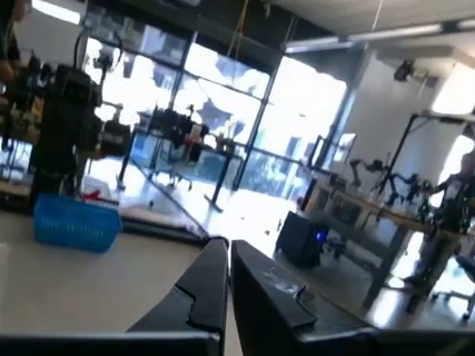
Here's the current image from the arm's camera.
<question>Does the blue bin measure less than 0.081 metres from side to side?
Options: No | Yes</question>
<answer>No</answer>
